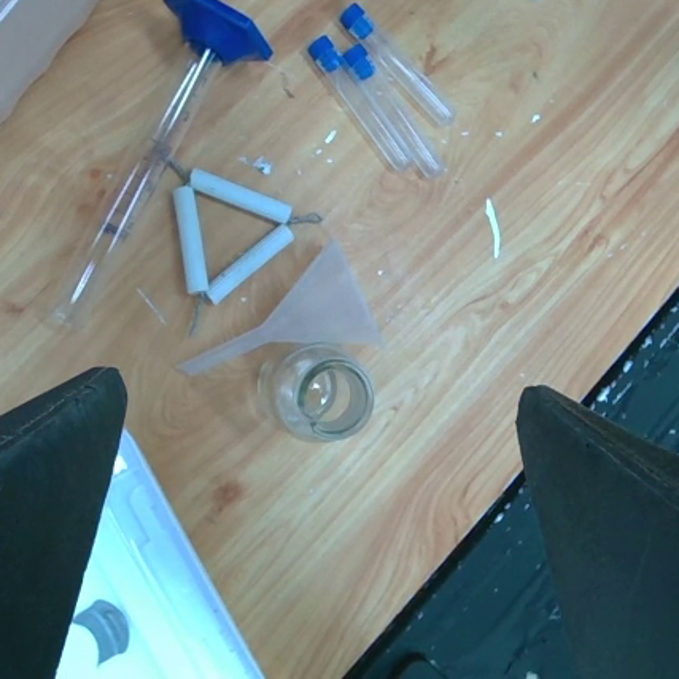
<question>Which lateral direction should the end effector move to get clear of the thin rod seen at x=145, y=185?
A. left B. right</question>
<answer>B</answer>
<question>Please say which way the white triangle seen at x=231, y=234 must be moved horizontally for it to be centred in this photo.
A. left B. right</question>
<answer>B</answer>
